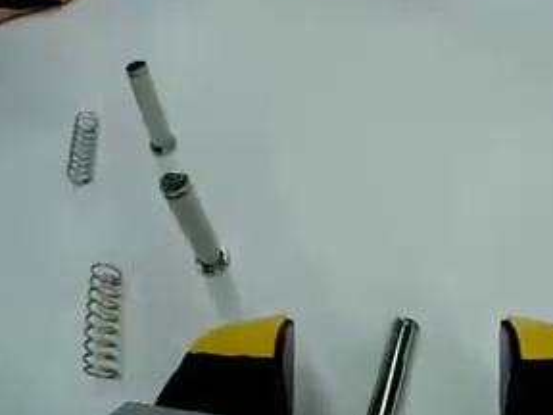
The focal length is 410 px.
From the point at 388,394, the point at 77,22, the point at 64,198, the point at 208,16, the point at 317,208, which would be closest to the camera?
the point at 388,394

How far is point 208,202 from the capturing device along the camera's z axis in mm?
214

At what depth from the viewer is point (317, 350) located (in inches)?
6.36

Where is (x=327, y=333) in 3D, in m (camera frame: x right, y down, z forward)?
(0.019, 0.053, 0.165)

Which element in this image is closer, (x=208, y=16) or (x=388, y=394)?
(x=388, y=394)

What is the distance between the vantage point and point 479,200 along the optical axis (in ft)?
0.639

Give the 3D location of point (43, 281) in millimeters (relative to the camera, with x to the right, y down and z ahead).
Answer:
(-129, 43, 194)

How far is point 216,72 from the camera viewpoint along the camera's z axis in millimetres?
285

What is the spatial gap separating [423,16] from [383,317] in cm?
27.8

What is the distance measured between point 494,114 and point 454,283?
130mm

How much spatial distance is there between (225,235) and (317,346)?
0.071 m

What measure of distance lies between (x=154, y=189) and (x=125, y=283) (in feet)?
0.189

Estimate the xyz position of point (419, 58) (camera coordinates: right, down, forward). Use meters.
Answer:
(0.104, -0.111, 0.275)

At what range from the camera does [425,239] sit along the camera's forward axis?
0.611 ft

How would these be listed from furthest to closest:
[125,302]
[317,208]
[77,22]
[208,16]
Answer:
[77,22]
[208,16]
[317,208]
[125,302]

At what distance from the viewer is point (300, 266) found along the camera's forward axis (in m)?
0.186

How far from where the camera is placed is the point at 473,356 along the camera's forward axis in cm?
14.9

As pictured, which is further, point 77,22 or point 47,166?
point 77,22

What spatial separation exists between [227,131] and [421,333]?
0.159 meters

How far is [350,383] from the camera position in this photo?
0.151 m

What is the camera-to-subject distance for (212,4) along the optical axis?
0.357 meters

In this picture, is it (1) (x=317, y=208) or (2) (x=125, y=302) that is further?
(1) (x=317, y=208)

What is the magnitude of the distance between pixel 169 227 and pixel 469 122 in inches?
7.40
